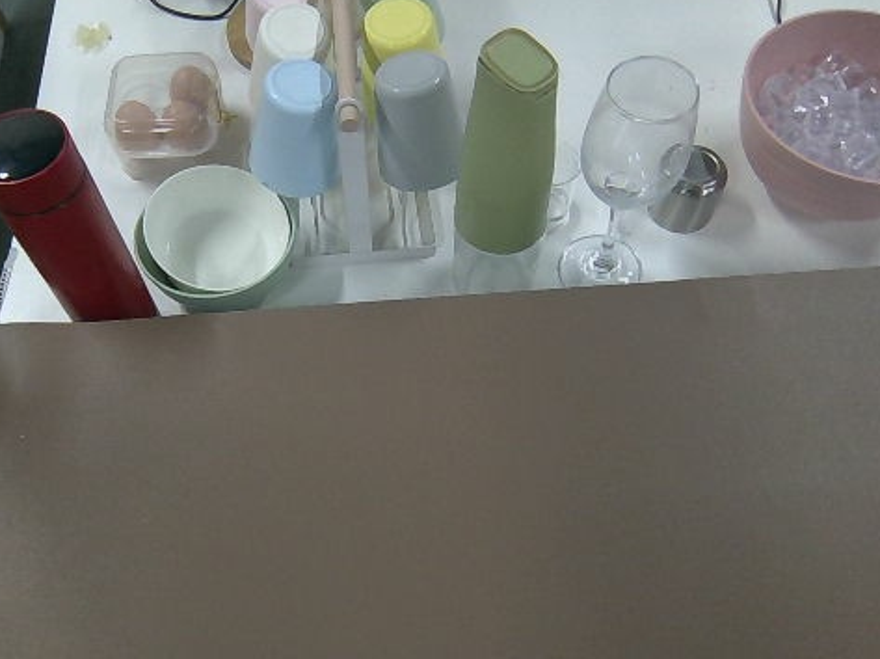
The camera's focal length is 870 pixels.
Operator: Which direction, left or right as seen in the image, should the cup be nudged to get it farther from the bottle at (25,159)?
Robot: right
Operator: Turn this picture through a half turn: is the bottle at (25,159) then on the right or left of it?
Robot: right
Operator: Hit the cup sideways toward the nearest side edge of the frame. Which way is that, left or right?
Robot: left
